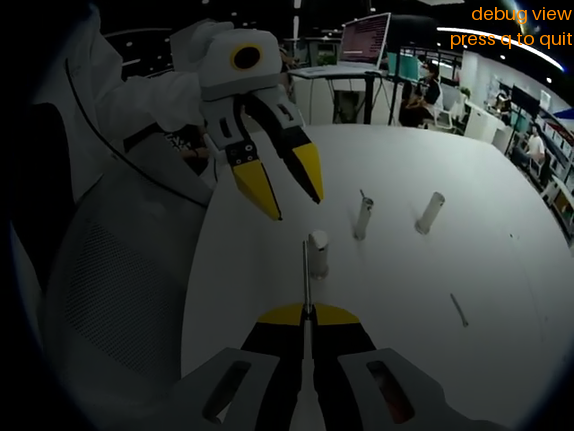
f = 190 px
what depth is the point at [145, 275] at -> Approximately 188 mm.
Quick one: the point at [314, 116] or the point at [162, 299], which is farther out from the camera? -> The point at [314, 116].
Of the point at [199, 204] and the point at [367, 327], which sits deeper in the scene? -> The point at [199, 204].
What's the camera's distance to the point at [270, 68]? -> Approximately 129 mm.
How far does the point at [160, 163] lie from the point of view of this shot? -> Approximately 239 mm.
